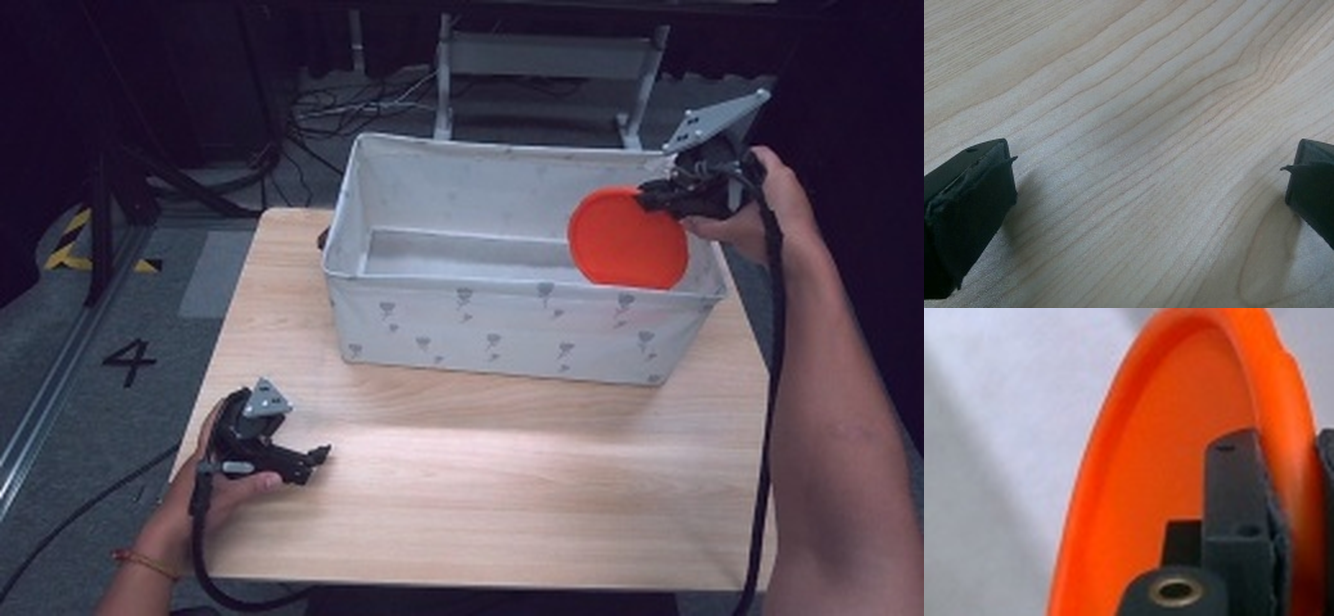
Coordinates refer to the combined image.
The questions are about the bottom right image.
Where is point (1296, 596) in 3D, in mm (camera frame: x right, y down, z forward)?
(23, 19, 89)

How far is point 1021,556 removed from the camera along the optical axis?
36.1 cm

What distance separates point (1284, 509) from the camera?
0.09 metres

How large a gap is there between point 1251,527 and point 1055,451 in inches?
12.26

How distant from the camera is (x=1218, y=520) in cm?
8.1

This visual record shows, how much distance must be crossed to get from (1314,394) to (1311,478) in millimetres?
319

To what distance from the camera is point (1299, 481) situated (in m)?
0.10

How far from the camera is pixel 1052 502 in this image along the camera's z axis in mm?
374

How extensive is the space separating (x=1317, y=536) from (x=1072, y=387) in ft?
1.05

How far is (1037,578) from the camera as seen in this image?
14.12 inches

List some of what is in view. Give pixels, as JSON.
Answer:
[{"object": "plate", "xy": [1154, 529]}]

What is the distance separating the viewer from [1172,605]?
0.07 m

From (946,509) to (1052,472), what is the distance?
5.8 centimetres

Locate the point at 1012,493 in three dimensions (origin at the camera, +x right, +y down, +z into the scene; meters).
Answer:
(-0.061, 0.017, 0.373)

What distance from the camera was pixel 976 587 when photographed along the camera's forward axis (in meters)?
0.35
